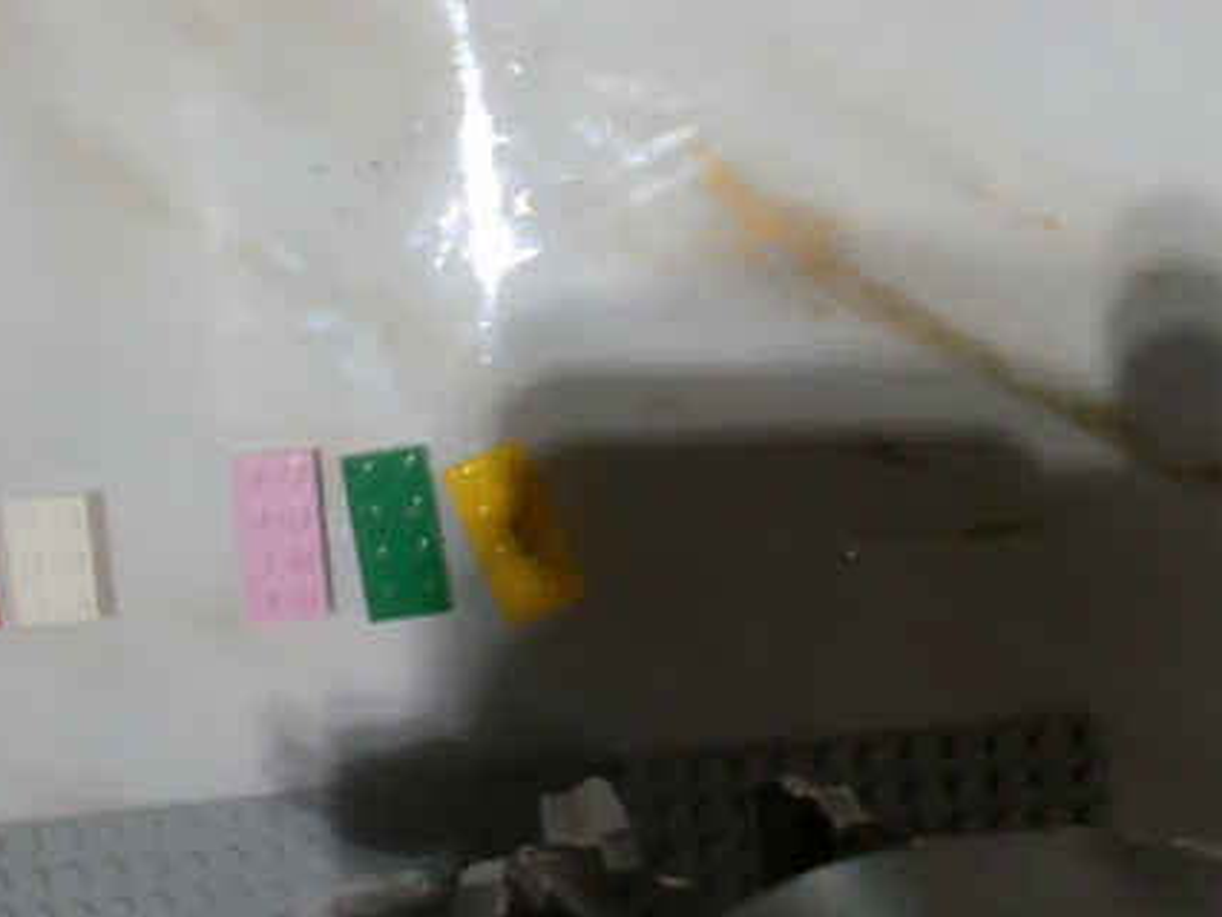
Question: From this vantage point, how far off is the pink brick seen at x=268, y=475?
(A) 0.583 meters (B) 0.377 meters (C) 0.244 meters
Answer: C

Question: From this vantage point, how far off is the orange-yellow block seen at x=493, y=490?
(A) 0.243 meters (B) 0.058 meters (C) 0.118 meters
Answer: A

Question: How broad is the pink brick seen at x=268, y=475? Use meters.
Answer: 0.016 meters

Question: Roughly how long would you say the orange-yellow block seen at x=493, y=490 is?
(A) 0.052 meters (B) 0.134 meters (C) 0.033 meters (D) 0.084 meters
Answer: C

